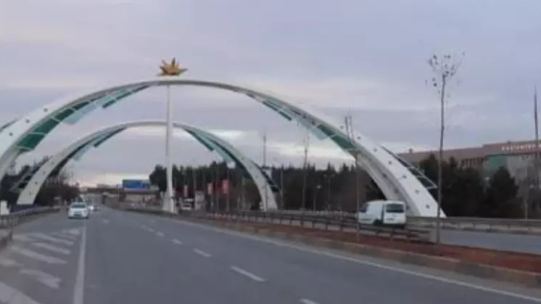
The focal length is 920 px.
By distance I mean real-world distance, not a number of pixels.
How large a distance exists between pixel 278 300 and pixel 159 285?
12.2 ft

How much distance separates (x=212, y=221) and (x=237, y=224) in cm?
1263

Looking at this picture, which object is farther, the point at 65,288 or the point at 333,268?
the point at 333,268

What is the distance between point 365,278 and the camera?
785 inches

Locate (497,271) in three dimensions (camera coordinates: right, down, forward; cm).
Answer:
(484, 255, 1944)

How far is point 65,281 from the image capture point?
1963 centimetres

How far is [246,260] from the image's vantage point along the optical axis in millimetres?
25699

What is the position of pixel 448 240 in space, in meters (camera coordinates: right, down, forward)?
(7.65, 3.80, 39.36)

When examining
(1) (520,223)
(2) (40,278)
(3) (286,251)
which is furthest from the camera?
(1) (520,223)

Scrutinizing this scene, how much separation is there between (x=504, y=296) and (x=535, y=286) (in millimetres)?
1902

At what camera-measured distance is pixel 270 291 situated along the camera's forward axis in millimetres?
16983

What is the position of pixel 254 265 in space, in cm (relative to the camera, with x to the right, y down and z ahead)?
(-40, 294, 2399)

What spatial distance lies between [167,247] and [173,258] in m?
6.87

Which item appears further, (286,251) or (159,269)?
(286,251)

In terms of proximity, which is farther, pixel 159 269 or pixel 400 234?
pixel 400 234

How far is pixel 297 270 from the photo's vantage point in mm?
22120

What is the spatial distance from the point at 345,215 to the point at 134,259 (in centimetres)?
3985

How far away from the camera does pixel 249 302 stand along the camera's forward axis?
15.0 m

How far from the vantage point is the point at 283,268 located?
23.0 meters

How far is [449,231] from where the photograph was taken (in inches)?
2136

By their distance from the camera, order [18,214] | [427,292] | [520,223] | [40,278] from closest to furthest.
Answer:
[427,292], [40,278], [520,223], [18,214]

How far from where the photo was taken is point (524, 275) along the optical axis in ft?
59.7

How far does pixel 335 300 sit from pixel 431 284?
3678 millimetres
